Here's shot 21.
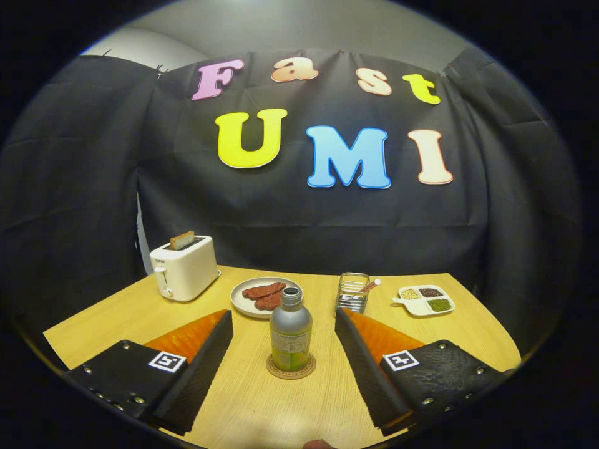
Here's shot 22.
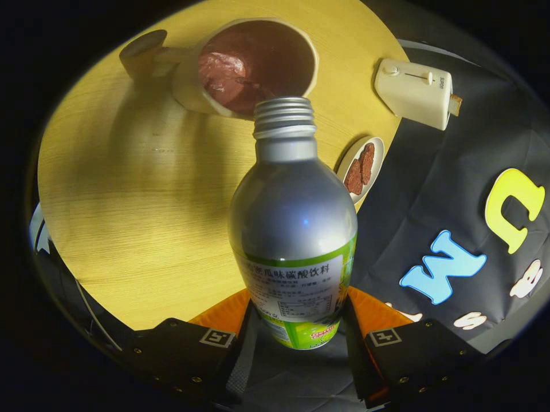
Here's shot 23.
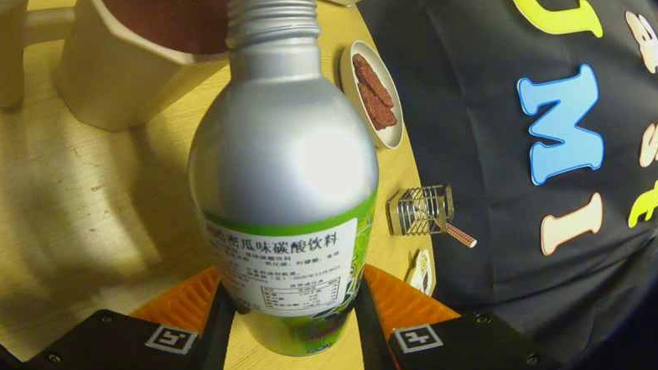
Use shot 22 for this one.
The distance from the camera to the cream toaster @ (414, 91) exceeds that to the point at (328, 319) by 12.3 cm.
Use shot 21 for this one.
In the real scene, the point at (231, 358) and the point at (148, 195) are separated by 102.5 cm, point to point.
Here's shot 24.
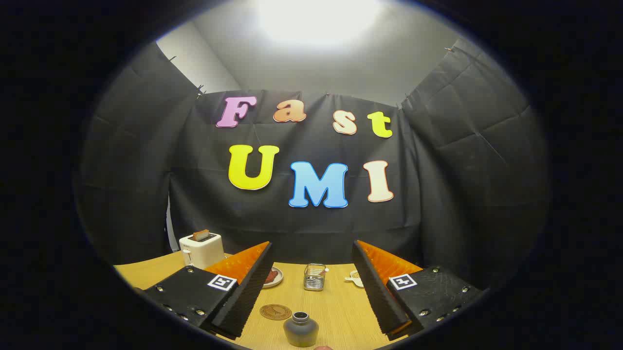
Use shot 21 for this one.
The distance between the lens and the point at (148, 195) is 87.4 cm.
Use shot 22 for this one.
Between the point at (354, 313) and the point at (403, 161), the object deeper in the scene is the point at (403, 161).
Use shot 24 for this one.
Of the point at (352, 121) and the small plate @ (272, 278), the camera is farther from the point at (352, 121).
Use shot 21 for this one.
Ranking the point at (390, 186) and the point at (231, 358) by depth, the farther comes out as the point at (390, 186).
